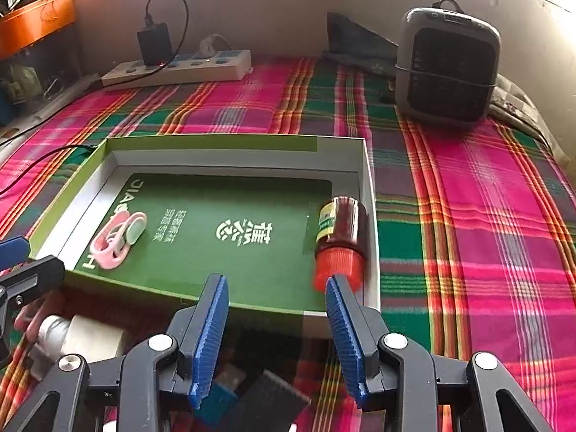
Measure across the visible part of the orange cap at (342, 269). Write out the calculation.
Real size ~ 2.8 cm
Edges: (315, 269), (363, 269)
Apparent size = 363 - 315 = 48 px
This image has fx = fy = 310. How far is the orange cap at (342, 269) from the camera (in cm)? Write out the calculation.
Distance = focal length * real size / apparent size = 310 * 2.8 / 48 = 18.1 cm
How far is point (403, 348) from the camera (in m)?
0.07
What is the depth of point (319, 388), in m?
0.15
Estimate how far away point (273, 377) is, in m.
0.13
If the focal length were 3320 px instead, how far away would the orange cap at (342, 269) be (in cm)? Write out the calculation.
Distance = focal length * real size / apparent size = 3320 * 2.8 / 48 = 193.7 cm
